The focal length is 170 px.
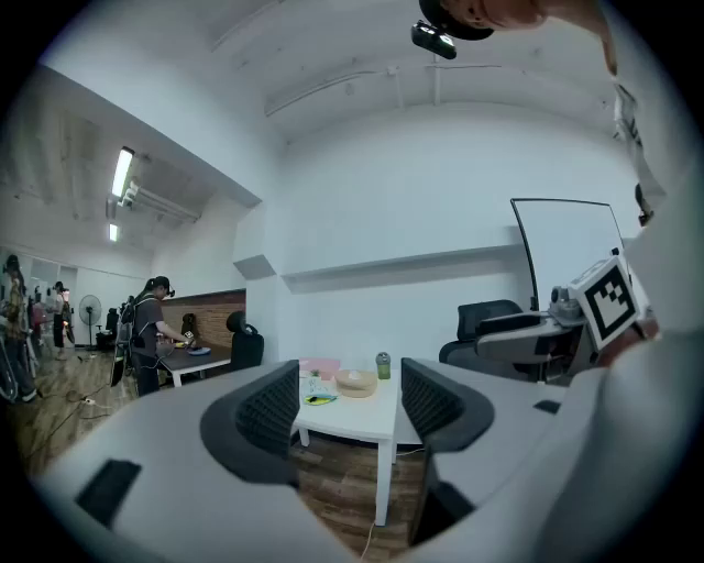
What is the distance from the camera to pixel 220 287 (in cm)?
163.5

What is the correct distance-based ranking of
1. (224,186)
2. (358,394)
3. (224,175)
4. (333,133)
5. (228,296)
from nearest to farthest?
(358,394)
(224,175)
(224,186)
(333,133)
(228,296)

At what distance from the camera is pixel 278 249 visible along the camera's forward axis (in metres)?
1.318

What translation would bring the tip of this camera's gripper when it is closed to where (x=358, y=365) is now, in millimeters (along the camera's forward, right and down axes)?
(1046, 44, 584)

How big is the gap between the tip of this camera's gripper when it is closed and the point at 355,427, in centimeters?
59.3

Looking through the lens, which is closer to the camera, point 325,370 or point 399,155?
point 325,370

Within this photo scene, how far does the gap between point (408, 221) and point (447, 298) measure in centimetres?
58.3

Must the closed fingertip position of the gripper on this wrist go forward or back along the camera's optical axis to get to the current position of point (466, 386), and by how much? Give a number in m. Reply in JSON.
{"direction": "back", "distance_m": 0.059}

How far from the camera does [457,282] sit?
102.9cm

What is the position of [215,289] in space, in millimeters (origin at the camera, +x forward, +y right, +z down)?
(1673, -1640, 113)

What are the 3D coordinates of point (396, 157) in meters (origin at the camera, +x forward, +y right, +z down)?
(1.125, 0.363, -0.983)

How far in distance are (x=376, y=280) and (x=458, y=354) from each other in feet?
2.409

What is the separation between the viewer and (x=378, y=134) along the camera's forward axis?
1.209 m

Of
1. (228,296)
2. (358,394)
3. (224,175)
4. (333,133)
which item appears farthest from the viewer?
(228,296)

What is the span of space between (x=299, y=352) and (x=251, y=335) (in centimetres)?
42.5

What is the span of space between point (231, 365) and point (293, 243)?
117.5 cm

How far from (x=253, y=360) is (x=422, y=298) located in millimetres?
1283

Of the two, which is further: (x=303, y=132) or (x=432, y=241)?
(x=303, y=132)

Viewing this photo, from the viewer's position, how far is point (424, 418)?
63 mm

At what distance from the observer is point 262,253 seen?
116.3cm

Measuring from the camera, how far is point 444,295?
1.044 metres

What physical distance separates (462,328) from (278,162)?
2075 millimetres

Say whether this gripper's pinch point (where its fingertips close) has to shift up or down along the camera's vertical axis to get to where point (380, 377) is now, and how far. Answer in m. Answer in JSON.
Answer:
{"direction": "down", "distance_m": 0.514}

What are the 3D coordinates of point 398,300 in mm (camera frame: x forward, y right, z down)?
(1139, 336, 144)

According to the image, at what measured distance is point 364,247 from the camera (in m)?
1.098

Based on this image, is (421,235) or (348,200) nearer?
(421,235)

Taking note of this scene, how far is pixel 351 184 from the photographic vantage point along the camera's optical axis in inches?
47.49
